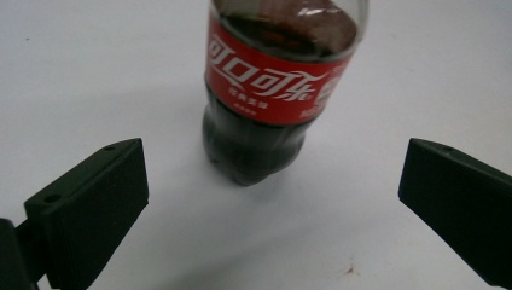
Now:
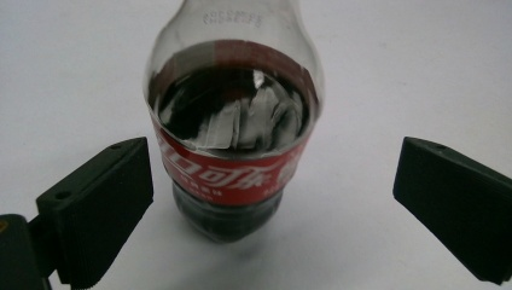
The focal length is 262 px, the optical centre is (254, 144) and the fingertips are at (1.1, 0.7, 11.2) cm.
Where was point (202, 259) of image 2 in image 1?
[221, 197]
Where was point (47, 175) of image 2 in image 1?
[75, 113]
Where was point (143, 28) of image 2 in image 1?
out of view
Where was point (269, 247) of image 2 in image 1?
[286, 193]
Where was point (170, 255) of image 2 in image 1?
[192, 191]
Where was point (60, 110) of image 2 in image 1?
[87, 58]
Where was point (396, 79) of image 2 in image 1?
[404, 66]
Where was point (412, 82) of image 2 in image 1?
[418, 70]
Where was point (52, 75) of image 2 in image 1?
[78, 27]
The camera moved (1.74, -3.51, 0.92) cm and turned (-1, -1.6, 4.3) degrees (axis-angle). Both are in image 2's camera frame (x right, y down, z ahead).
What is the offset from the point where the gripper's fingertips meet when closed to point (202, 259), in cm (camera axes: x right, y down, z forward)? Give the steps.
In image 1: (221, 197)
Lens distortion: small
Without the rotation = (221, 197) rotated by (1, 1.6, -4.3) degrees = (232, 194)
Shift in y = 194 - 259 = -65 px
Pixels from centre = 194 - 144 = 50 px
Depth = (focal length * move down - pixels from centre * move ahead) / shift = (262 * (-3.51) - 50 * 0.92) / (-65) = (-919.62 - 46) / (-65) = -965.62 / (-65) = 14.9 cm
Right of the camera = (x - centre x) * depth / focal length = (202 - 254) * 14.9 / 262 = -3.0 cm
Down from the camera = (y - centre y) * depth / focal length = (259 - 144) * 14.9 / 262 = 6.5 cm
From the fingertips = (right, down, depth) - fingertips = (-3.0, 6.5, 14.9) - (1.1, 0.7, 11.2) = (-4.1, 5.8, 3.7) cm
Would the fingertips close on that exact spot? no
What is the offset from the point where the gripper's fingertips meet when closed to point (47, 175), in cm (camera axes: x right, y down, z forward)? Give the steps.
In image 1: (75, 113)
Lens distortion: small
Without the rotation = (75, 113) rotated by (1, 1.6, -4.3) degrees = (83, 122)
Shift in y = 122 - 175 = -53 px
Pixels from centre = 122 - 144 = -22 px
Depth = (focal length * move down - pixels from centre * move ahead) / shift = (262 * (-3.51) - (-22) * 0.92) / (-53) = (-919.62 - (-20.24)) / (-53) = -899.38 / (-53) = 17.0 cm
Right of the camera ≈ -13.6 cm
Down from the camera ≈ 2.1 cm
From the fingertips = (right, down, depth) - fingertips = (-13.6, 2.1, 17.0) - (1.1, 0.7, 11.2) = (-14.7, 1.4, 5.8) cm
Would the fingertips close on that exact spot? no
